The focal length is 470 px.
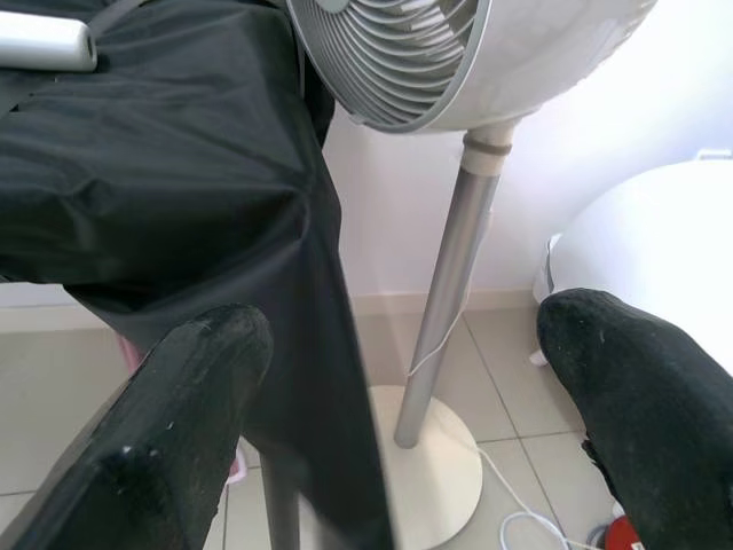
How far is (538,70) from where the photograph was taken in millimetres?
276

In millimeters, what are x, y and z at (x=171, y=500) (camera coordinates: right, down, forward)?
(-26, 31, 61)

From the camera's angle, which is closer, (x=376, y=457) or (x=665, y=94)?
(x=376, y=457)

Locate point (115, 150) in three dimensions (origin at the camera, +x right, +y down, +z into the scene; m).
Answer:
(-0.109, -0.051, 0.202)

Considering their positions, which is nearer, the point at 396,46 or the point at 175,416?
the point at 175,416

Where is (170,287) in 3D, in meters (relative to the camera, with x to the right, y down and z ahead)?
(-0.089, 0.009, 0.211)

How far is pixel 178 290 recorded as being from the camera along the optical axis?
0.21m

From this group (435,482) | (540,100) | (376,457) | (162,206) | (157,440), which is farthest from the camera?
(435,482)

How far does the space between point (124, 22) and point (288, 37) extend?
117 mm

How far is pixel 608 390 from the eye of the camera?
0.257 feet

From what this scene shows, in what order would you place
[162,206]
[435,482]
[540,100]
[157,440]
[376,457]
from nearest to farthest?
[157,440] → [162,206] → [376,457] → [540,100] → [435,482]

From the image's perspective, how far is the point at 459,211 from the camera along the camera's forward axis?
0.52 meters

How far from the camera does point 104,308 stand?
0.21 m

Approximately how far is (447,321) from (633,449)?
585 mm

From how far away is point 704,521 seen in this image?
5.9 centimetres

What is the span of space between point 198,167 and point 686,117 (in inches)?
38.86

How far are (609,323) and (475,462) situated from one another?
87.8 cm

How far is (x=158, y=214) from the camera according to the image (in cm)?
19.2

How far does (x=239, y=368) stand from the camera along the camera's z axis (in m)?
0.08

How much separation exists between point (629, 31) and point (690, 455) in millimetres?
312

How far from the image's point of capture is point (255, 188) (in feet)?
0.65

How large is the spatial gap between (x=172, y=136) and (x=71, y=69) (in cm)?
10.5
